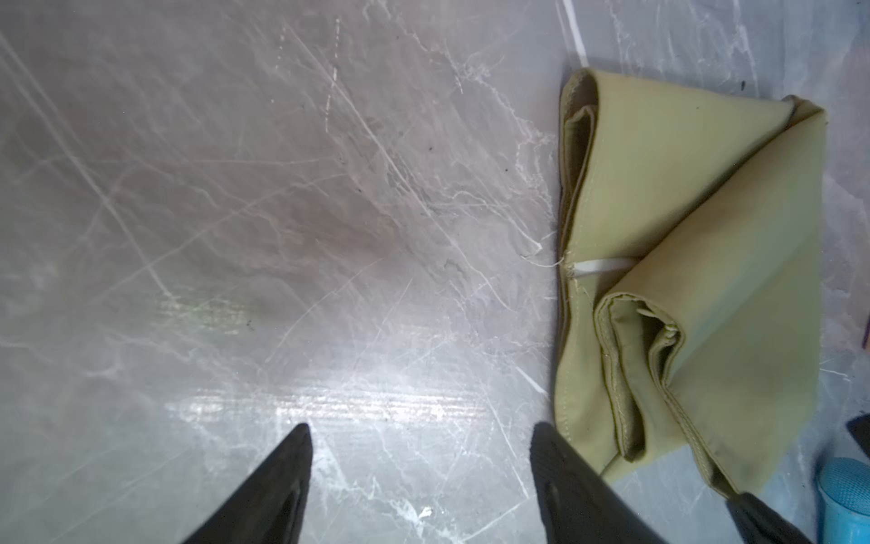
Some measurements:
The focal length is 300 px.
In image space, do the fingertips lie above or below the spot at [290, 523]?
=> The fingertips appear above the spot at [290, 523] in the picture.
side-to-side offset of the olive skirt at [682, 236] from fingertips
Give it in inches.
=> Something like 6.3in right.
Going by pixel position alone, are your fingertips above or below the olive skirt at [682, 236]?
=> The fingertips appear below the olive skirt at [682, 236] in the image.
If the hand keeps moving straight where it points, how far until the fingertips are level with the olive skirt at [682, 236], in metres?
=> Looks like 0.113m.
